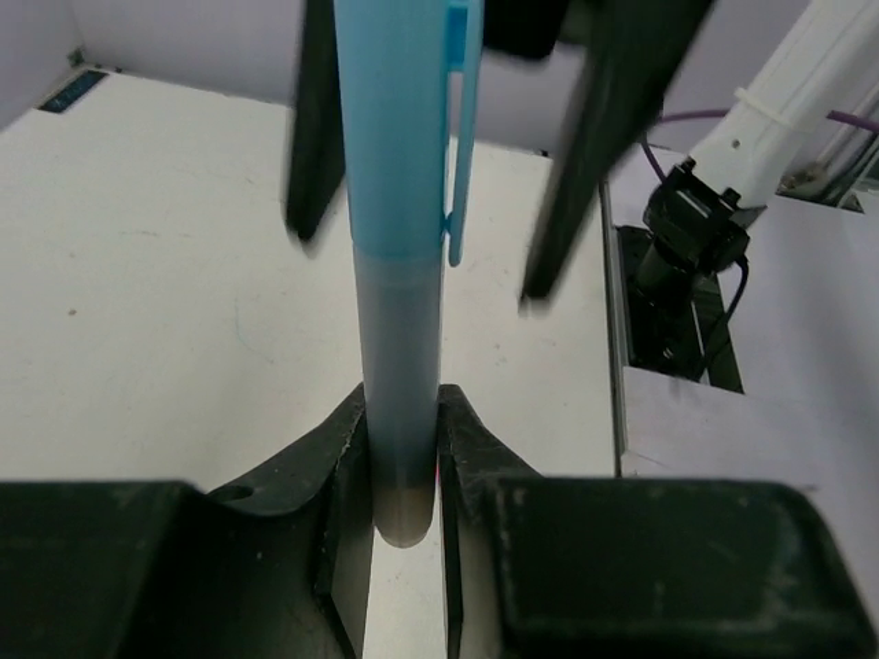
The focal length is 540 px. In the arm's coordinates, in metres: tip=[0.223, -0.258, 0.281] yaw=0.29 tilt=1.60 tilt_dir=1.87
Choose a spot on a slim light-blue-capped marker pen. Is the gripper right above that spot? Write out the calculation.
Slim light-blue-capped marker pen: pixel (401, 47)
Where the gripper would land: (409, 395)
Error right in the picture ≈ -0.007 m
Error up in the picture ≈ -0.010 m, ignoring height (the point only appears above the landing spot because of the viewpoint)
Picture right, in the arm's axes = (cos(yaw), sin(yaw)) = (cos(0.29), sin(0.29)) = (0.958, 0.286)
Picture up, in the arm's axes = (-sin(yaw), cos(yaw)) = (-0.286, 0.958)
Move = error right * picture right + error up * picture up = -0.007 * (0.958, 0.286) + (-0.010) * (-0.286, 0.958) = (-0.004, -0.012) m
New position = tip + move = (0.223, -0.258) + (-0.004, -0.012) = (0.219, -0.270) m
Length of the move = sqrt((-0.004)^2 + (-0.012)^2) = 0.013 m
Lined up (within 0.02 m)? 0.013 < 0.02, so yes
